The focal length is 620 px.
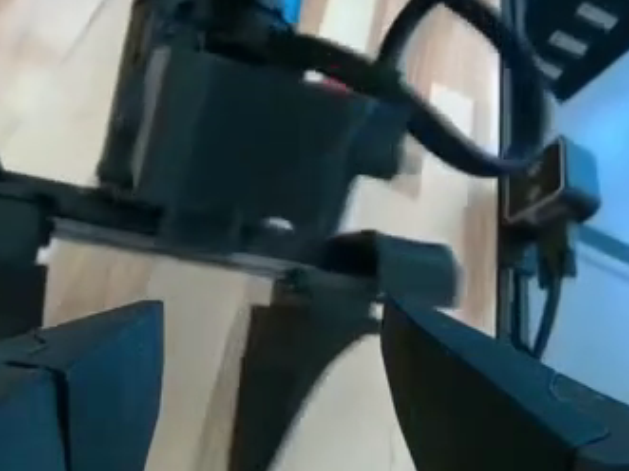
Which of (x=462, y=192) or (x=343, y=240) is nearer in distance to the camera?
(x=343, y=240)

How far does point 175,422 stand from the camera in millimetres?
258

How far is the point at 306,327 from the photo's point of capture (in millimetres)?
190

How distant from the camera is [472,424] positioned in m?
0.079

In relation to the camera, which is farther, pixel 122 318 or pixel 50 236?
pixel 50 236

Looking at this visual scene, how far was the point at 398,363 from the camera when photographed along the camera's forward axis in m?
0.101

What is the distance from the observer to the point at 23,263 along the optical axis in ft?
0.513

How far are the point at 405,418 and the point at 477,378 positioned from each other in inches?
0.93

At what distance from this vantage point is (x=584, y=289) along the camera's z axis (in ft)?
5.548

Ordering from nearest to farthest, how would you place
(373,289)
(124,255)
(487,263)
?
(373,289), (124,255), (487,263)

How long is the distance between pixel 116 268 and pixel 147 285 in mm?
16

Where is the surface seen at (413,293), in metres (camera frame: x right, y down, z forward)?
(0.030, 0.018, 0.199)

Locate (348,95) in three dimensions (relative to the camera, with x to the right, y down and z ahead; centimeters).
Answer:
(0.7, -3.1, 14.1)

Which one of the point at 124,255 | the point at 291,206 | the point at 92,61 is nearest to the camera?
the point at 291,206

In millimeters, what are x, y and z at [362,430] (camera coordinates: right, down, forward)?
(21, 91, 297)

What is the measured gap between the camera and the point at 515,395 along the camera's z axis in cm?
7.3

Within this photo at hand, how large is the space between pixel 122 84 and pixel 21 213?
0.172 feet

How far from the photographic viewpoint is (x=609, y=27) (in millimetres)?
735

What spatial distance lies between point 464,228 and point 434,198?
0.026 metres

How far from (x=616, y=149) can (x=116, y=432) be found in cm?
227.4

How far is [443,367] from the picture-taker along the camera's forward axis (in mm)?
86

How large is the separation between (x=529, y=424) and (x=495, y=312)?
0.313m

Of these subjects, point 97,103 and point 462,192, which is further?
point 462,192
